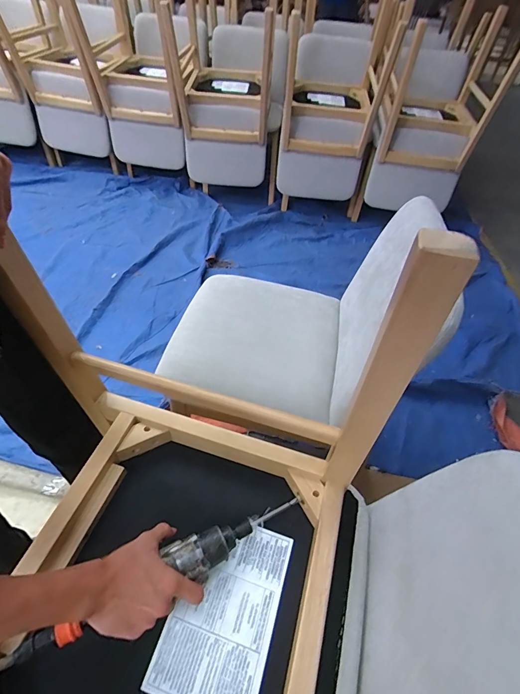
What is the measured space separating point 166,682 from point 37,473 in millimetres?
890

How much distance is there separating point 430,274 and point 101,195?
273.0 cm

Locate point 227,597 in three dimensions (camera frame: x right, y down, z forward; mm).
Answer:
(-42, 322, 453)

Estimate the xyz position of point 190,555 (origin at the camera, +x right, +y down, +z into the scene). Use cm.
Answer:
(-8.5, 25.6, 43.2)

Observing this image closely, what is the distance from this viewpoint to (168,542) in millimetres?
449

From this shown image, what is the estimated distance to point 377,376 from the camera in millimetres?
407

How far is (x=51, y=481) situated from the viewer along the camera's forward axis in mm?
1068

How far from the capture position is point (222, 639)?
42.4 cm

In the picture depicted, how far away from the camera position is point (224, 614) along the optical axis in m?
0.44

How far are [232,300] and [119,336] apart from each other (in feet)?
2.73

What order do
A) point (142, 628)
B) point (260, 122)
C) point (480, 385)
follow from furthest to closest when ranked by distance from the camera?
point (260, 122), point (480, 385), point (142, 628)

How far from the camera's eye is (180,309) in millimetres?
1600

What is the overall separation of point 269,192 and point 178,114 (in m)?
0.74

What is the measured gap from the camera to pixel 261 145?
214.8 centimetres

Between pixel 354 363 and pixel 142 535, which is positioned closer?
pixel 142 535

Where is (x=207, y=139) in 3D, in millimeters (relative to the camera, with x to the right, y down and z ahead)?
(-326, -1294, 2201)

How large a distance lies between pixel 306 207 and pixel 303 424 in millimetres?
2305

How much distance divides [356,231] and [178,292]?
3.867 ft

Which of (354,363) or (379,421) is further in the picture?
(354,363)

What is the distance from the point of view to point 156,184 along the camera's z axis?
8.554 ft

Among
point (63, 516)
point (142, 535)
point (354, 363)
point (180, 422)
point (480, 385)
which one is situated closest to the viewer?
point (142, 535)

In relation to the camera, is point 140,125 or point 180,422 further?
point 140,125

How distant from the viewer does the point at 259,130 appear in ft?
6.91
